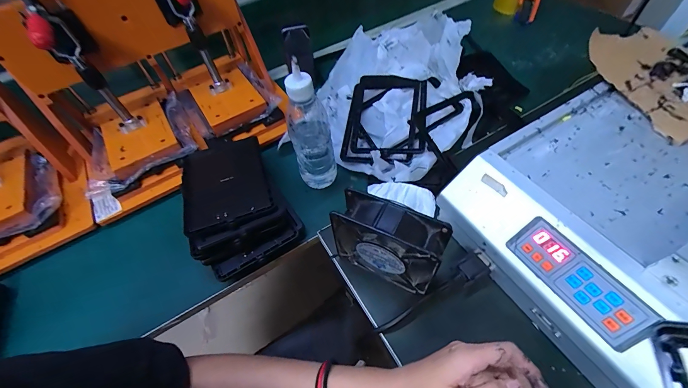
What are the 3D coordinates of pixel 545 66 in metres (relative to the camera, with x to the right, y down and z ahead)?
(0.420, -0.267, 0.618)

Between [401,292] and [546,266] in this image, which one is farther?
[401,292]

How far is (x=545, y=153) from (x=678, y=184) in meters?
0.117

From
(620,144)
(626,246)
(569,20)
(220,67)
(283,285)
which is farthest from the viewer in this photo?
(283,285)

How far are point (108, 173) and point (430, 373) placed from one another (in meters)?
0.532

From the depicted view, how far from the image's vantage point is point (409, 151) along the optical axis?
1.529ft

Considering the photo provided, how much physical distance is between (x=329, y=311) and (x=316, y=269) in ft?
1.949

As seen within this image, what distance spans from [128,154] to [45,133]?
0.183 m

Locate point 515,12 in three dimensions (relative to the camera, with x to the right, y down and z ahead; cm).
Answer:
(41.3, -43.6, 71.4)

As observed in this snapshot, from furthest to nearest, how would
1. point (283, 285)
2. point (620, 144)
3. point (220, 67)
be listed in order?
point (283, 285)
point (220, 67)
point (620, 144)

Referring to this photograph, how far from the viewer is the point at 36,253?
0.443m

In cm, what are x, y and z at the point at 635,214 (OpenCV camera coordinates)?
(27.2, 1.9, 27.7)

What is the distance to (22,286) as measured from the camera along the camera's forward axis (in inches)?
16.83

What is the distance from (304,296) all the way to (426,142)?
3.022 ft

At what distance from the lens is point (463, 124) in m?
0.486

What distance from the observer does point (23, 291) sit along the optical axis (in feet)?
1.404

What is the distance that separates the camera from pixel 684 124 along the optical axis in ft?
1.062

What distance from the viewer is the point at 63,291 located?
449 mm

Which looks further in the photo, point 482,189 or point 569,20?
point 569,20

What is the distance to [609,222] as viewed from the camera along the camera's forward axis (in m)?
0.274

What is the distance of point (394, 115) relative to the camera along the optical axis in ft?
1.708

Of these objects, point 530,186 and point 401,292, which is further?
point 401,292

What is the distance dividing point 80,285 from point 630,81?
82.3 centimetres
